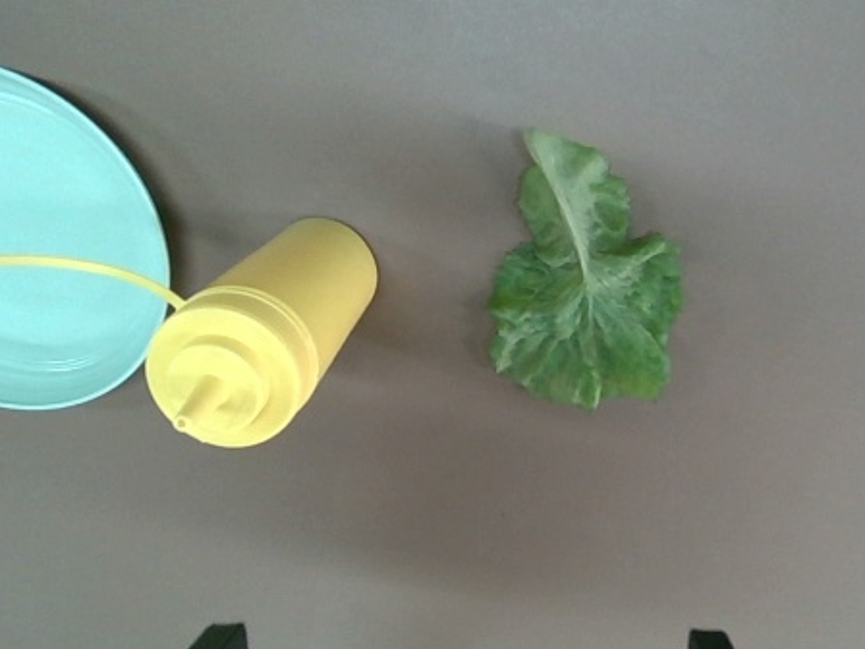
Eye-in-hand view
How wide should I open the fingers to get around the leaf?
I'd estimate 4.2 in.

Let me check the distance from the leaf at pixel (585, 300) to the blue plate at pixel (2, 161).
Close to 13.2 in.

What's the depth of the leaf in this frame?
Estimated at 17.1 in.

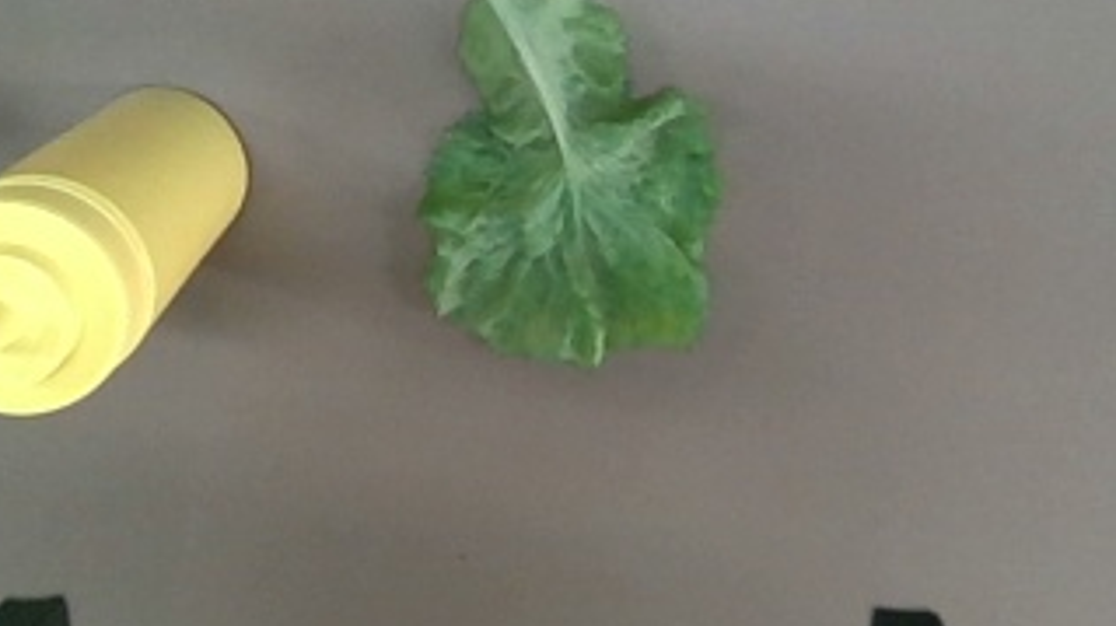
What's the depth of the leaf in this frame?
Estimated at 20.3 in.

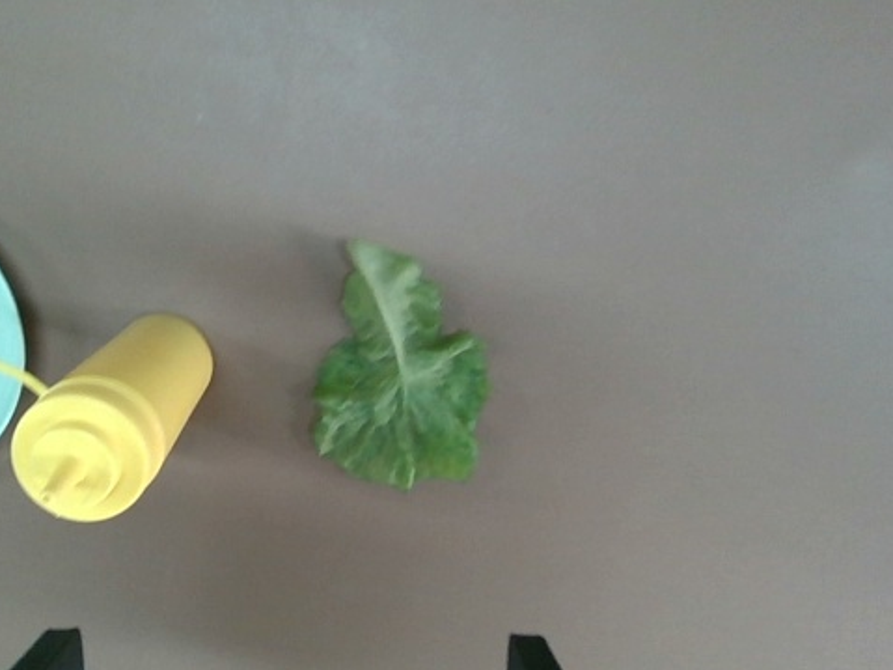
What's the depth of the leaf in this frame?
Estimated at 18.2 in.

